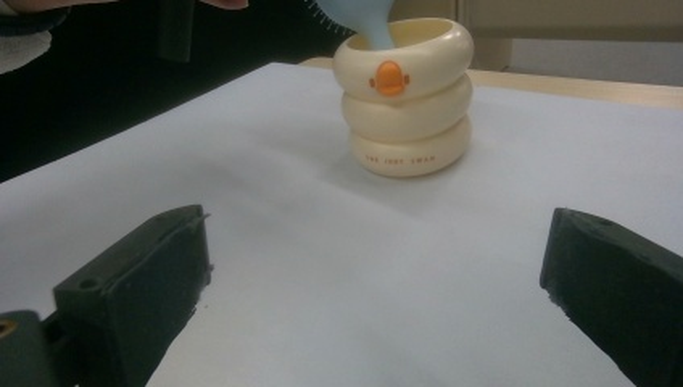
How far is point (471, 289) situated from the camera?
19.0 cm

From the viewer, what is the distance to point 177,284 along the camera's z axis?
0.072 meters

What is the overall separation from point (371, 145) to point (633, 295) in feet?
0.704

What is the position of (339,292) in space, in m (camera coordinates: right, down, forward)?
(-0.001, 0.058, 0.205)

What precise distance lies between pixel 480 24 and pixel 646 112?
135.9 cm

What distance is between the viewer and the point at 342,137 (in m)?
0.358

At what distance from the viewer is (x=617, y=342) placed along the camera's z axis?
0.227 feet

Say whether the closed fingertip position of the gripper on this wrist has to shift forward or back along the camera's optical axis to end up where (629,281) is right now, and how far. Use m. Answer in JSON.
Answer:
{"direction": "back", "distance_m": 0.047}

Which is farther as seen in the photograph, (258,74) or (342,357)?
(258,74)

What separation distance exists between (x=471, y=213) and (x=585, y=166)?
3.80 inches

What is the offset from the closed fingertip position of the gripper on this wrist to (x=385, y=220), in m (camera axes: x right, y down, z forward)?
(0.023, 0.012, 0.136)

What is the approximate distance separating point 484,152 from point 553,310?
151mm

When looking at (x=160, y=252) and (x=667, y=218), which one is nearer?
(x=160, y=252)

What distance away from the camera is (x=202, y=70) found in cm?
73.4

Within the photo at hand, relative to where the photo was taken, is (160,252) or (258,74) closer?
(160,252)

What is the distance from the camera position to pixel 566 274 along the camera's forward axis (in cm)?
7.9

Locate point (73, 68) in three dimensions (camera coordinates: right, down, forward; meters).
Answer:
(-0.444, -0.207, 0.577)

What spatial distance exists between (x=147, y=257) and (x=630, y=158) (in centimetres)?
31.0

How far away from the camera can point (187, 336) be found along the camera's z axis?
7.90 inches

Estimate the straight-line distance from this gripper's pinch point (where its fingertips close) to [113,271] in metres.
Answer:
0.072

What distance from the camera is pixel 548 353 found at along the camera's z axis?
156 millimetres

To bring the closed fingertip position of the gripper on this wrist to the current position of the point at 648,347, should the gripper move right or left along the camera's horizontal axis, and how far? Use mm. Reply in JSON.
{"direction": "right", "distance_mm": 47}

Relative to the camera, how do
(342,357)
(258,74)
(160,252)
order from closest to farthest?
(160,252) → (342,357) → (258,74)

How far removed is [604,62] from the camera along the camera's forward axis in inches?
76.89

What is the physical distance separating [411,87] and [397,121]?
2.6 centimetres

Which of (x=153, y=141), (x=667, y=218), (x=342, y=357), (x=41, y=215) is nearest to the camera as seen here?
(x=342, y=357)

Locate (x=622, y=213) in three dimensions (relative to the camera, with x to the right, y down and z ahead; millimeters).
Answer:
(172, 13, 212)
